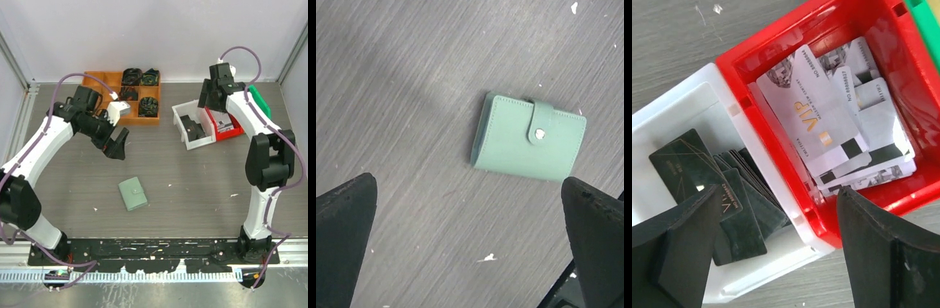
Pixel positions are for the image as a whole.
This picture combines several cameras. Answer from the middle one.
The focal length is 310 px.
| the card holder at (527, 138) length estimate | 10.8 cm |
| the card holder at (527, 138) - width | 7.6 cm |
| the card holder at (527, 138) range from camera | 29.9 cm |
